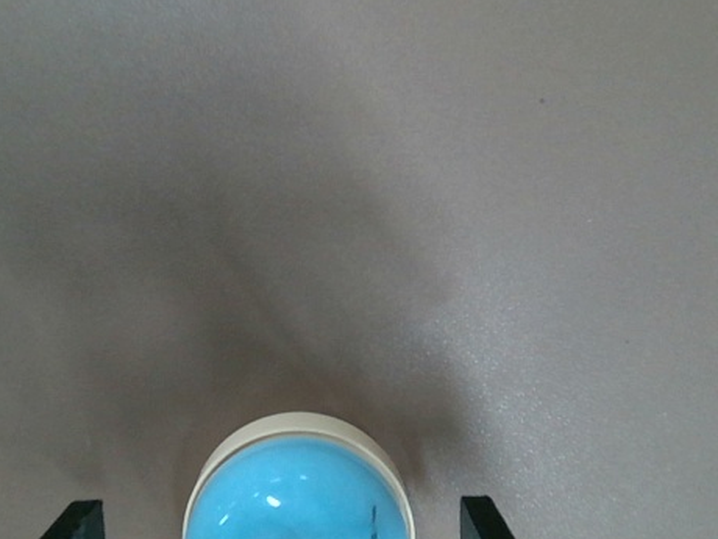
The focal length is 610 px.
* **viewer distance to the spot at <645, 38>:** 174 millimeters.
* **the spot at <645, 38> → the spot at <542, 383> length:** 101 millimeters.
* **depth reading for the spot at <35, 288>:** 167 millimeters.
* **distance camera to the spot at <542, 383>:** 175 millimeters.
* **the spot at <231, 447> camera range:** 162 millimeters.
* **the spot at <75, 347> observed depth:** 168 millimeters.
* **camera depth of the spot at <417, 271>:** 173 millimeters.
* **the spot at <462, 425> z distance from camera:** 174 millimeters.
